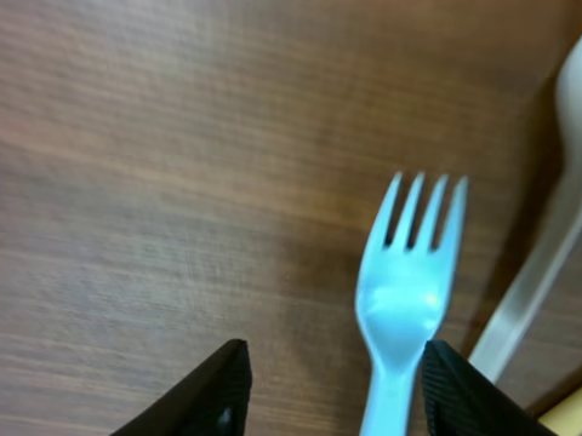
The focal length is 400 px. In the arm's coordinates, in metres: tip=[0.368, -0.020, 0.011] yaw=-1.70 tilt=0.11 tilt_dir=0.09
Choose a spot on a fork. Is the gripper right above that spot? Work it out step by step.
Fork: pixel (405, 274)
Spot straight below the gripper: (338, 309)
Error right in the picture ~ 0.018 m
Error up in the picture ~ 0.014 m
Picture right, in the arm's axes = (cos(yaw), sin(yaw)) = (cos(-1.70), sin(-1.70)) = (-0.129, -0.992)
Picture up, in the arm's axes = (-sin(yaw), cos(yaw)) = (0.992, -0.129)
Move = error right * picture right + error up * picture up = 0.018 * (-0.129, -0.992) + 0.014 * (0.992, -0.129) = (0.012, -0.020) m
Target = tip + move = (0.368, -0.020) + (0.012, -0.020) = (0.380, -0.040) m
Distance to move = sqrt(0.012**2 + (-0.020)**2) = 0.023 m
Lined up (within 0.02 m)? 0.023 >= 0.02, so no
